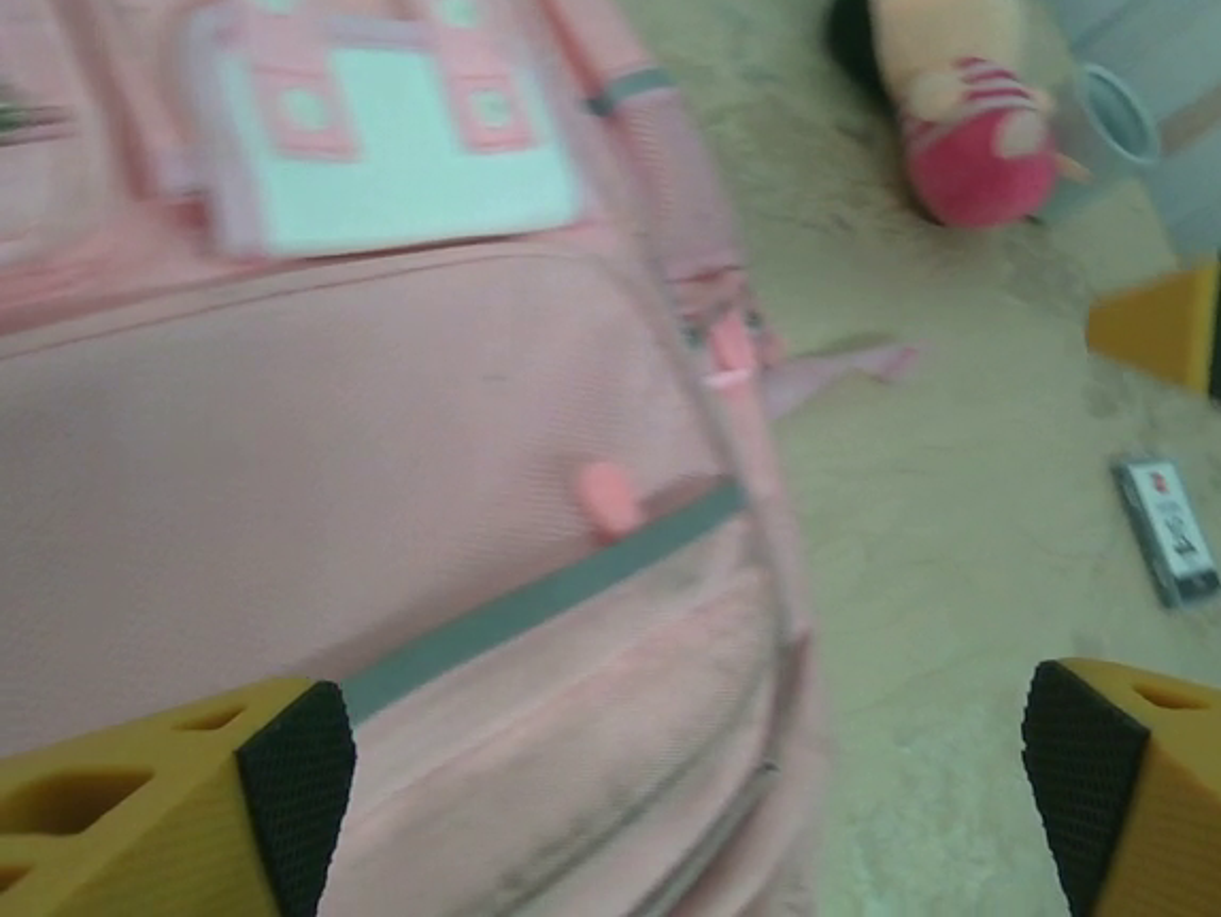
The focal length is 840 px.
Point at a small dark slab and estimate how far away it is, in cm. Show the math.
Location: (1171, 530)
Edges: (1139, 458), (1195, 601)
Apparent size = sqrt((1195 - 1139)**2 + (601 - 458)**2) = 154 px
Actual size ~ 8.6 cm
Depth = focal length * actual size / apparent size = 840 * 8.6 / 154 = 46.9 cm
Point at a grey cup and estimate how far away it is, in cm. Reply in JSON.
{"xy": [1117, 120], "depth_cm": 53.8}
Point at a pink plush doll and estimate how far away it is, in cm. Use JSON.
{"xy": [968, 98], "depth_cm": 44.3}
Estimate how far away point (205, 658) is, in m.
0.16
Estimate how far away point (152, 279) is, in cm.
18.5
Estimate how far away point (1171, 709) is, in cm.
7.6
